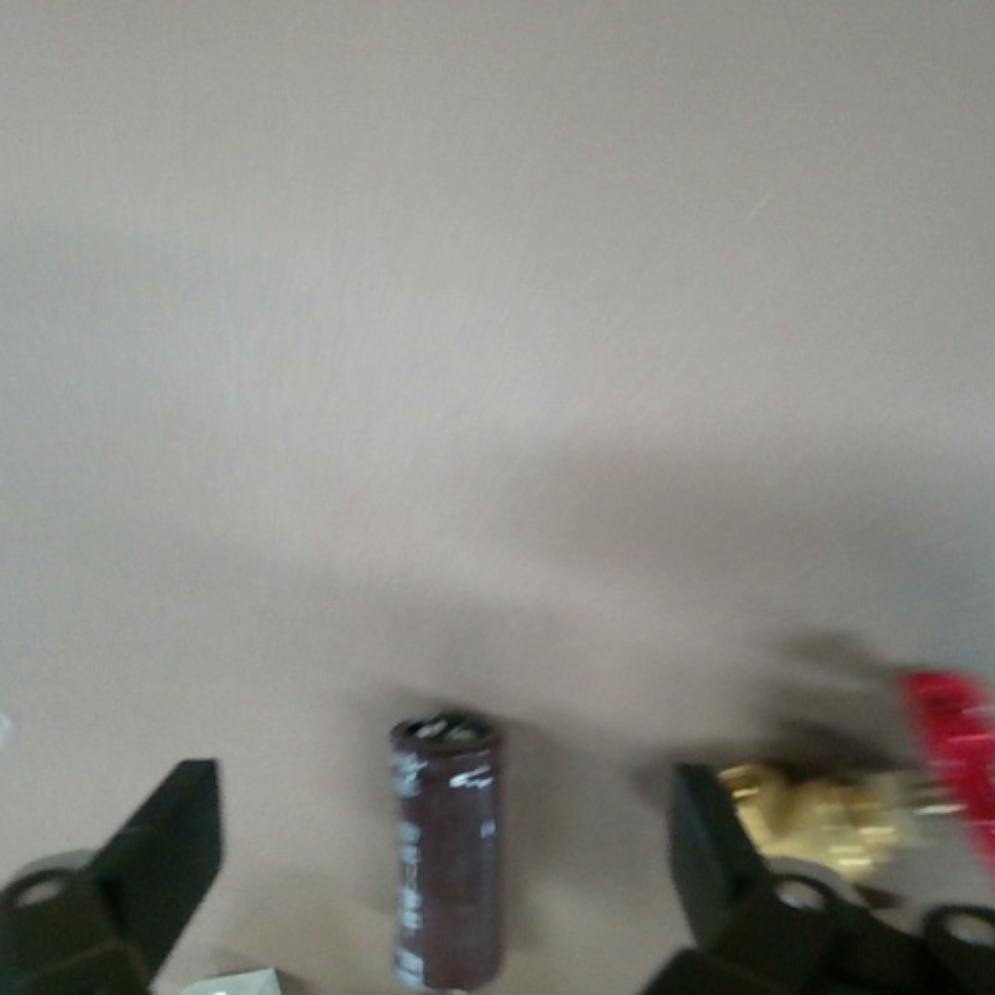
Question: How far is the dark brown cylindrical capacitor at (450, 751) from where the fingertips are?
A) 231 millimeters
B) 30 millimeters
C) 116 millimeters
D) 59 millimeters
Answer: B

